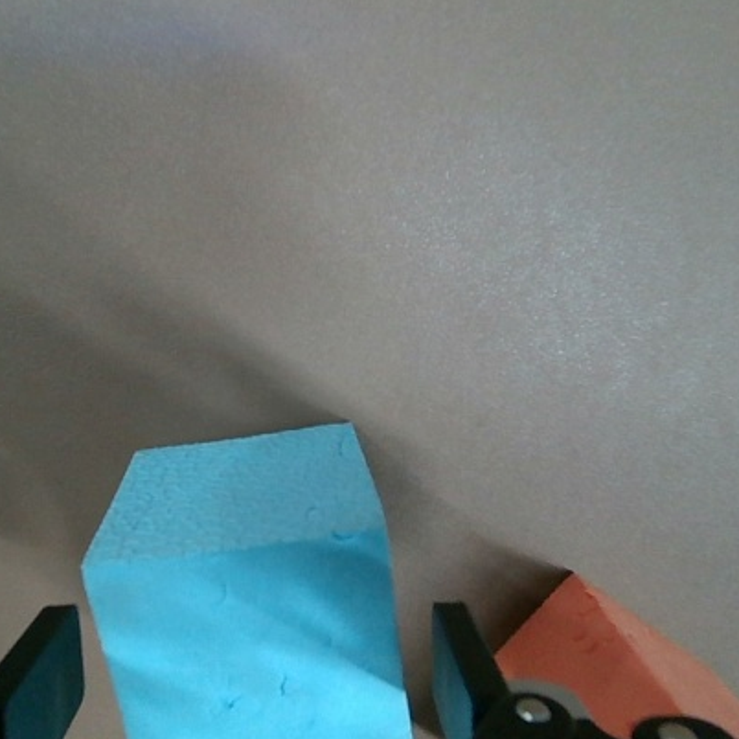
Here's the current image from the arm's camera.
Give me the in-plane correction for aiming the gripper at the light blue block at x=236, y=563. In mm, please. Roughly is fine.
left: 2, up: 25
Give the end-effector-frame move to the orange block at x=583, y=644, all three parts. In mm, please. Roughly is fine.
right: 83, down: 15, forward: 17
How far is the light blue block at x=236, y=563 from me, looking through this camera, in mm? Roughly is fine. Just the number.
134
